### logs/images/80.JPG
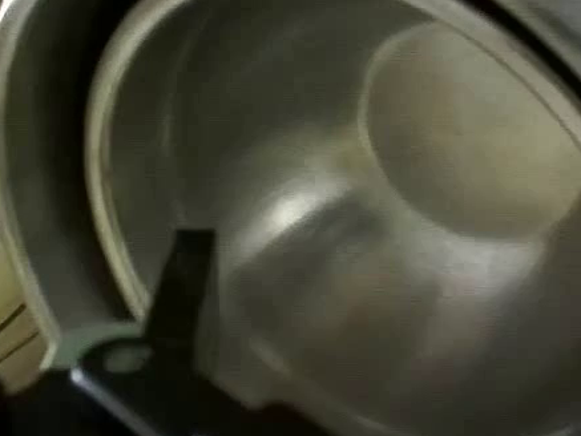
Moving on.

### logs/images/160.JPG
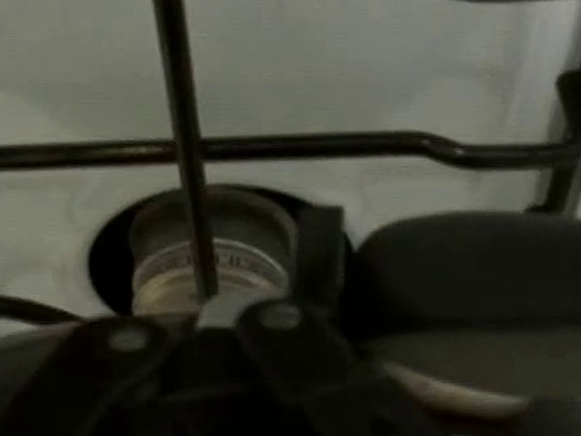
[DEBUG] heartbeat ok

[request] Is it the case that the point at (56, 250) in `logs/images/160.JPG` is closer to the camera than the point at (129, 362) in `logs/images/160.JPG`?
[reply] No.
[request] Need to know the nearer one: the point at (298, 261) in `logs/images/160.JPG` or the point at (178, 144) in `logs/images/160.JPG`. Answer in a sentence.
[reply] In the depth comparison of the point at (298, 261) in `logs/images/160.JPG` and the point at (178, 144) in `logs/images/160.JPG`, the closer one is the point at (298, 261) in `logs/images/160.JPG`.
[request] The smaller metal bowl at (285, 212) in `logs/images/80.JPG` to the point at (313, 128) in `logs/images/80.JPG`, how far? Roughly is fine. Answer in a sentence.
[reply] The smaller metal bowl at (285, 212) in `logs/images/80.JPG` and the point at (313, 128) in `logs/images/80.JPG` are 28 mm apart.
